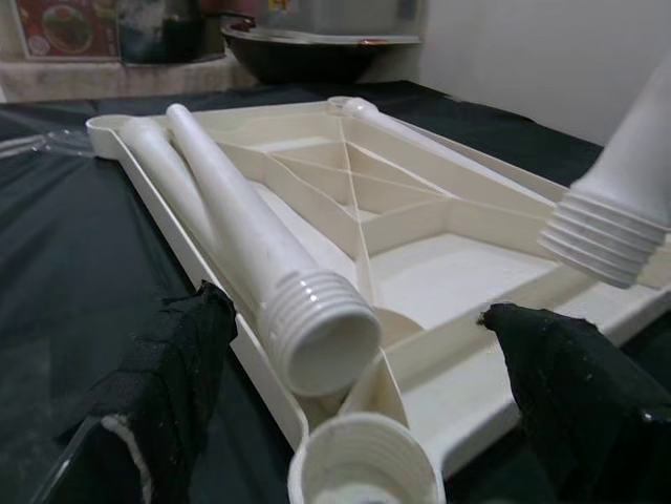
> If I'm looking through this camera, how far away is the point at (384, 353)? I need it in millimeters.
193 millimeters
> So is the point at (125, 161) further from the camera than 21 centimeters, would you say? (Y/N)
Y
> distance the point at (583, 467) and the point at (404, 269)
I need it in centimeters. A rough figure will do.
26 centimeters
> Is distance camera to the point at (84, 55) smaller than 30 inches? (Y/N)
N
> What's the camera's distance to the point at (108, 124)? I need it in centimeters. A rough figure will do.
50 centimeters
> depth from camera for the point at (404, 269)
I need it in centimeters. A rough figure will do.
33 centimeters
